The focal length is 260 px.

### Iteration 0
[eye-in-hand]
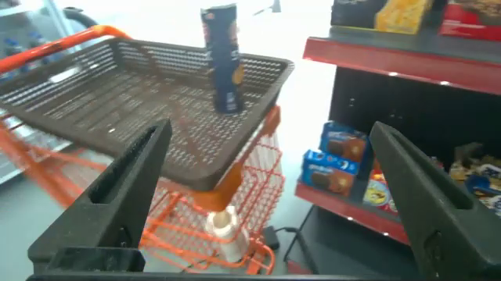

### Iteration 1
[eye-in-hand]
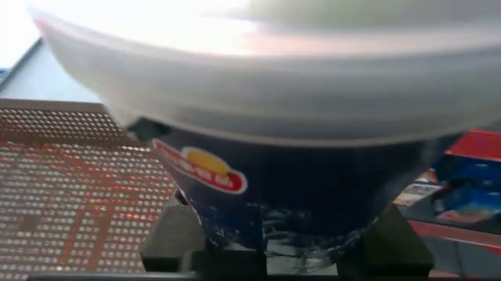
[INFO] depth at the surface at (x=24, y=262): 37 centimeters
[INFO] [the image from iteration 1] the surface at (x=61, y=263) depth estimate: 37 centimeters
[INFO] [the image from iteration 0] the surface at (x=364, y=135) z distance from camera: 73 centimeters
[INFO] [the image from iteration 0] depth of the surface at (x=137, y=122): 54 centimeters
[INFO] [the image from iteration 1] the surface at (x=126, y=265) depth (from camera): 38 centimeters
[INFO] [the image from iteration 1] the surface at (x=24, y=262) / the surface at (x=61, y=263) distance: 5 centimeters
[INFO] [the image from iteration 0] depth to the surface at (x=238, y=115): 52 centimeters
